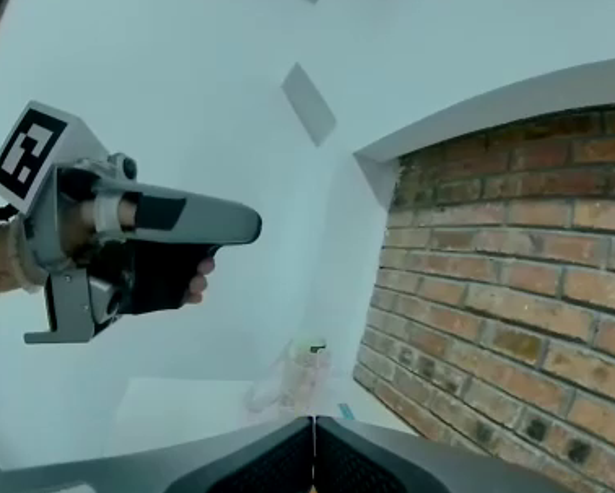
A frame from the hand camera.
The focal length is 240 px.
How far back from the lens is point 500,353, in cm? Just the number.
33.3
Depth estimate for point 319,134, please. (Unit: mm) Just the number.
775
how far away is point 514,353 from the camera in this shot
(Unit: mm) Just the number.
310
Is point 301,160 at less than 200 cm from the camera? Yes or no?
yes
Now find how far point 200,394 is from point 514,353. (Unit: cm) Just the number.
63.2
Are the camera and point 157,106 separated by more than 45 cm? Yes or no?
yes
